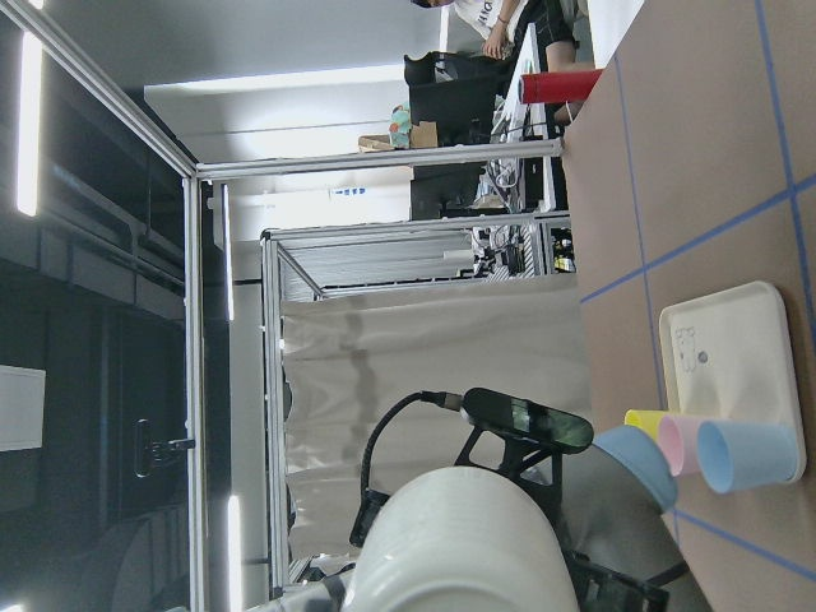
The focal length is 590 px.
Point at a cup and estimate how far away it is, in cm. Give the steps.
Pixel: (741, 455)
Endpoints: (747, 422), (747, 487)
Apparent size = 487 − 422 = 65 px
Physical size ≈ 6.8 cm
Depth = focal length × physical size / apparent size = 590 × 6.8 / 65 = 61.7 cm
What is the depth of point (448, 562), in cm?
24.0
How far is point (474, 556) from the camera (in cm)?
24.2
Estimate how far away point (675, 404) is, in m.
0.92
